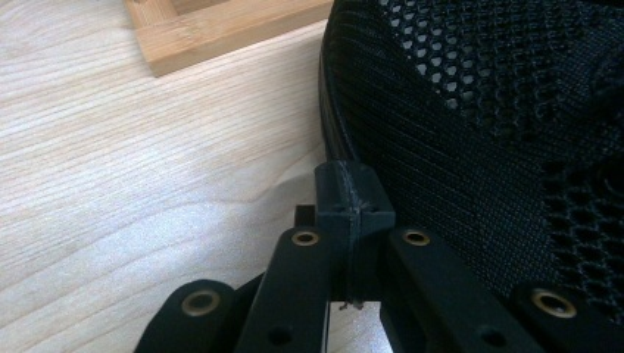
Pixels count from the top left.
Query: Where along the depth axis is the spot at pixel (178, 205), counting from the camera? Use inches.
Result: About 4.8 in from the camera.
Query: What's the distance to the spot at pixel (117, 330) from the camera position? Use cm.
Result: The spot at pixel (117, 330) sits about 10.4 cm away.
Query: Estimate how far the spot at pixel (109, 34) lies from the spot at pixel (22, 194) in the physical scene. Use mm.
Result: Approximately 83 mm.
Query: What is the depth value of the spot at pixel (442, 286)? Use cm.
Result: It's about 5.9 cm away.
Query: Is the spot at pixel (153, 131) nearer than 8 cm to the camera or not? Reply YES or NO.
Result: NO
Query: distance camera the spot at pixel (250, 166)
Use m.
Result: I'd estimate 0.129 m.
